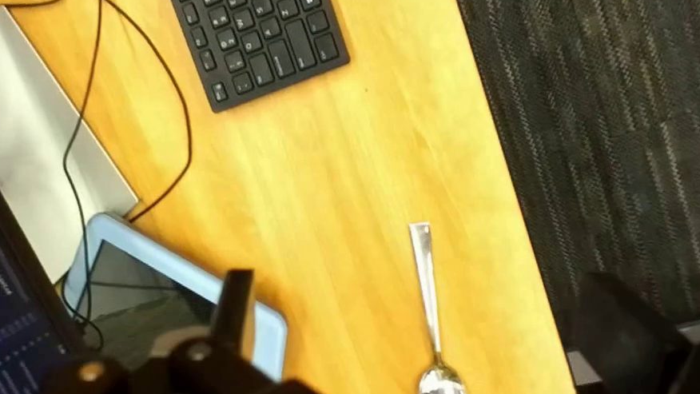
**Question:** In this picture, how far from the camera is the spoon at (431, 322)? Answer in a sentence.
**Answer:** The distance between the camera and the spoon at (431, 322) comes out to 529 mm.

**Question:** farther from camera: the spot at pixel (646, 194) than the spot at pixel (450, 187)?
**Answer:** yep

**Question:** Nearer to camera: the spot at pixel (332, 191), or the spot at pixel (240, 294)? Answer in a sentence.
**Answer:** From the camera's viewpoint, the closer of the spot at pixel (332, 191) and the spot at pixel (240, 294) is the spot at pixel (240, 294).

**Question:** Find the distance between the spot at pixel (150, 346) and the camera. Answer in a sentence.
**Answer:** The range from the camera to the spot at pixel (150, 346) is 534 mm.

